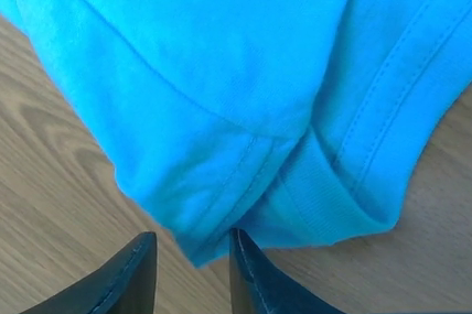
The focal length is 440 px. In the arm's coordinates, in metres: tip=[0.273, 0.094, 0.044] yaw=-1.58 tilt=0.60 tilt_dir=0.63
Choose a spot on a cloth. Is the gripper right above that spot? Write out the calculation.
Cloth: pixel (263, 69)
Spot straight below the gripper: (192, 239)
Error right in the picture ≈ 0.022 m
Error up in the picture ≈ 0.057 m
Picture right, in the arm's axes = (cos(yaw), sin(yaw)) = (cos(-1.58), sin(-1.58)) = (-0.009, -1.000)
Picture up, in the arm's axes = (-sin(yaw), cos(yaw)) = (1.000, -0.009)
Move = error right × picture right + error up × picture up = 0.022 × (-0.009, -1.000) + 0.057 × (1.000, -0.009) = (0.057, -0.023) m
Target = tip + move = (0.273, 0.094) + (0.057, -0.023) = (0.330, 0.071) m
Length of the move = √(0.057² + (-0.023)²) = 0.061 m
Lined up (within 0.02 m)? 0.061 ≥ 0.02, so no
